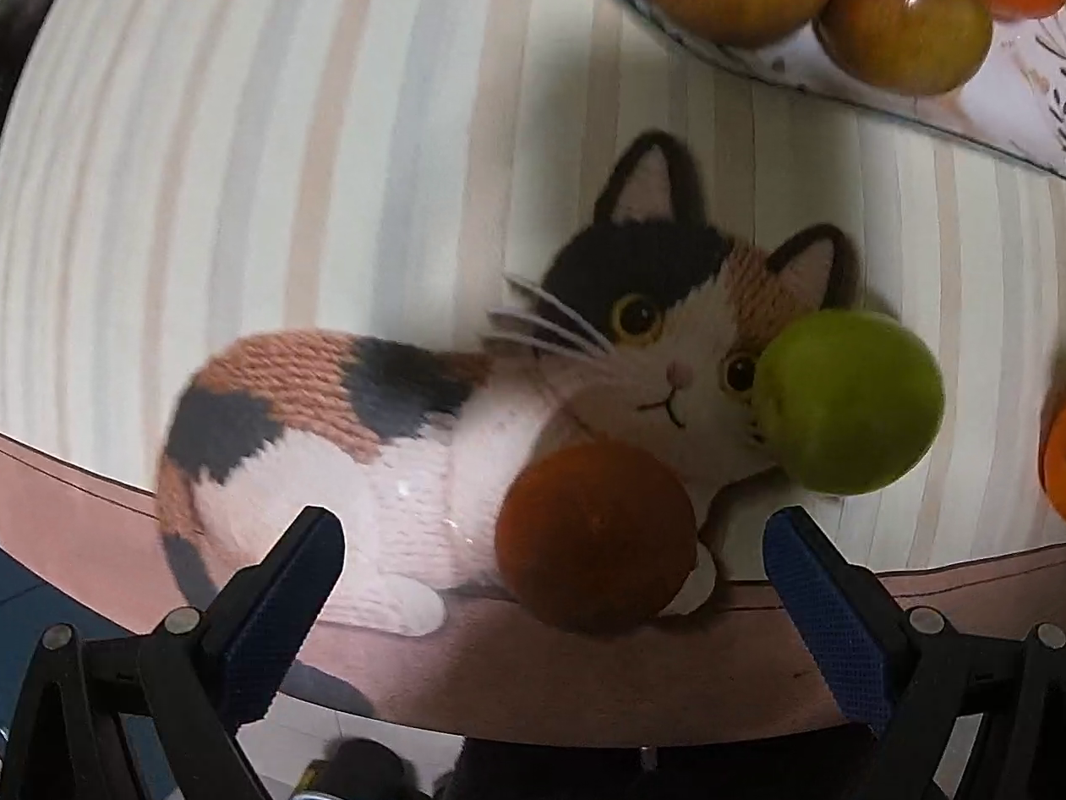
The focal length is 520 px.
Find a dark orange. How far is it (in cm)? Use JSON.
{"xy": [597, 537], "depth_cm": 11.4}
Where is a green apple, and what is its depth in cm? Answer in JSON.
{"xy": [846, 400], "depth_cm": 11.3}
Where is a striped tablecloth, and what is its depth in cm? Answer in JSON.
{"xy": [292, 123], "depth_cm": 16.5}
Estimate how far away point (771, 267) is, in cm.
15.8
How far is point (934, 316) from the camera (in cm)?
15.4
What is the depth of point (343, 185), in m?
0.165
